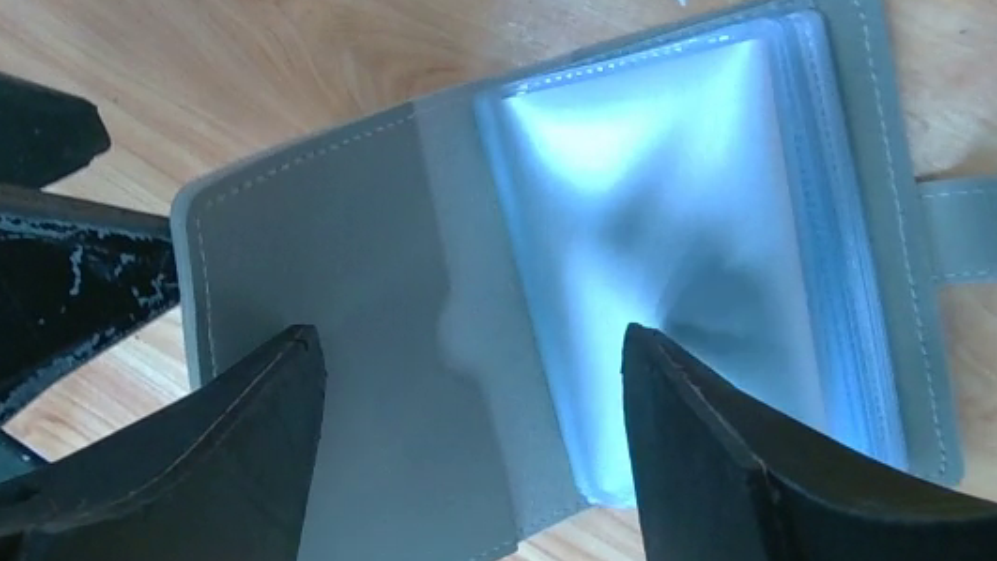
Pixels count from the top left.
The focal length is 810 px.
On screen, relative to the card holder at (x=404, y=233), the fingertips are lower.
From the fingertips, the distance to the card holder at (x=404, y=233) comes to 2.3 cm.
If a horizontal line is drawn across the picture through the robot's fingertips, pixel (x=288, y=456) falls below it.
